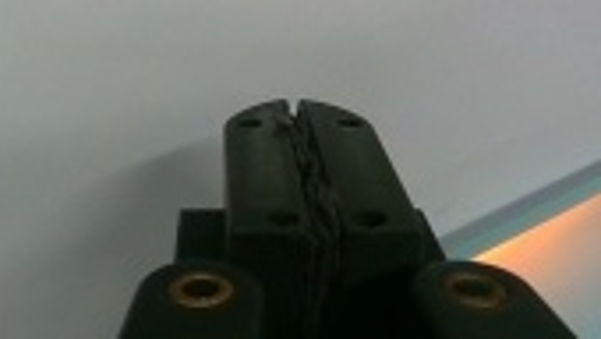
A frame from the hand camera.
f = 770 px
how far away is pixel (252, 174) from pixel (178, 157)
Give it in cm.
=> 3.5 cm or so.
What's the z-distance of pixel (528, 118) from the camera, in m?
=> The camera is 0.132 m from pixel (528, 118).
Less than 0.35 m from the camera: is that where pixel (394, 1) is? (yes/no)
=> yes
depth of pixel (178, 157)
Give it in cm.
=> 12.1 cm from the camera.
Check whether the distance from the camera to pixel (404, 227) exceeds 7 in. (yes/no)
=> no
